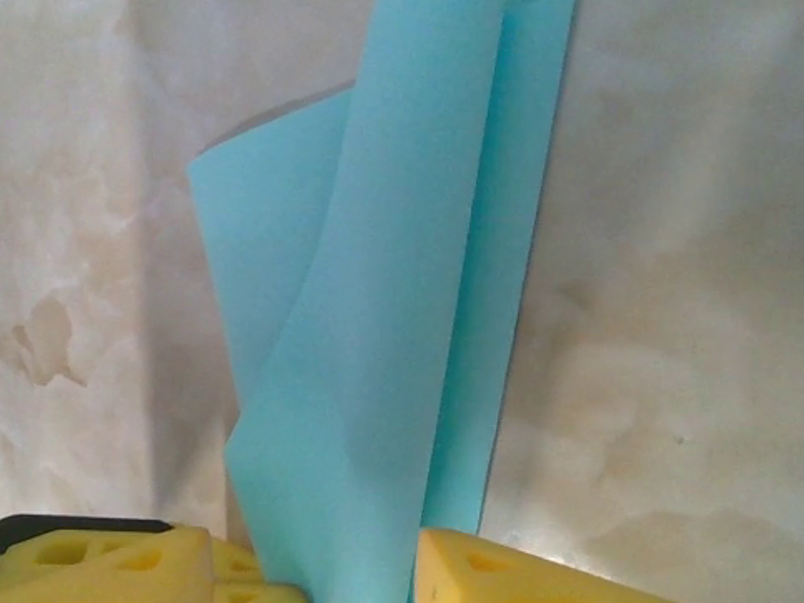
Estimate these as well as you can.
- Verify: TCP axis passes within 0.018 m of the turquoise paper near (368, 215).
[A] No
[B] Yes
- A
- how far do I still have to push forward to be even with the turquoise paper near (368, 215)
[A] 0.01 m
[B] 0.06 m
[C] 0.03 m
- C
